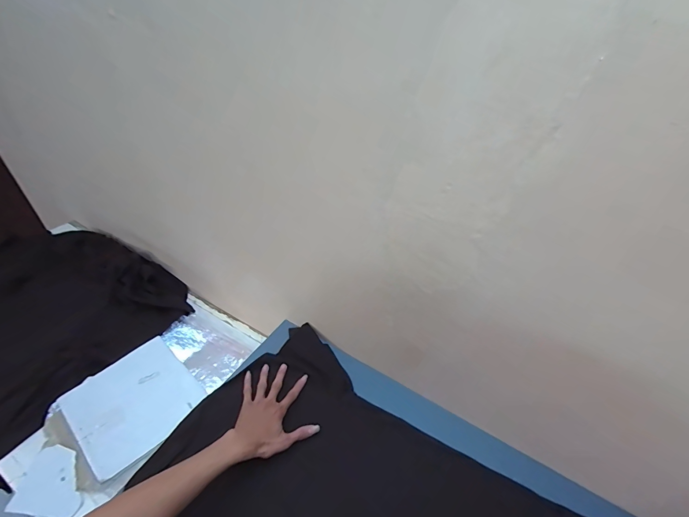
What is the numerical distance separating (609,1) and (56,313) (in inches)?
54.89

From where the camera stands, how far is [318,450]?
730 millimetres

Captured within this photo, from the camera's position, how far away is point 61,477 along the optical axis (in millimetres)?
696

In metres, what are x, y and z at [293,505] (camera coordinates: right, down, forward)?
(-0.103, 0.494, 0.703)

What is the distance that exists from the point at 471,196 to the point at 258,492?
2.199 ft

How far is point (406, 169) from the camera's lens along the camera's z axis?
47.8 centimetres

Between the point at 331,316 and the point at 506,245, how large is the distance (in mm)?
444

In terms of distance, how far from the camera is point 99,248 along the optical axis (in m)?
1.21

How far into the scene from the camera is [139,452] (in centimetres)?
74.3

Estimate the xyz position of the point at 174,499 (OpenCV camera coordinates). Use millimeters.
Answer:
(-232, 328, 479)

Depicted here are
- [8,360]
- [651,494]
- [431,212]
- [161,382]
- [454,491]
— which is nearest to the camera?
[431,212]

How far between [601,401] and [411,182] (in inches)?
20.91

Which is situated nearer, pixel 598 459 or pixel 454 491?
pixel 598 459

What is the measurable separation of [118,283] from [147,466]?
0.66 meters

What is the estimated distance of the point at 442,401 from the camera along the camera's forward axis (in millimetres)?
749

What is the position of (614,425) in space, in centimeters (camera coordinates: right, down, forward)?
(47.4, 29.3, 61.7)

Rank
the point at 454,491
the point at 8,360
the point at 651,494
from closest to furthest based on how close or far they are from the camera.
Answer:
the point at 651,494
the point at 454,491
the point at 8,360

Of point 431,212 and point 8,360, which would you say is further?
point 8,360

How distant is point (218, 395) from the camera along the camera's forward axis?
71.6 cm

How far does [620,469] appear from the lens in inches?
24.22

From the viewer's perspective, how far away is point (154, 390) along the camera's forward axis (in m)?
0.85

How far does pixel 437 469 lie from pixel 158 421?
625 mm
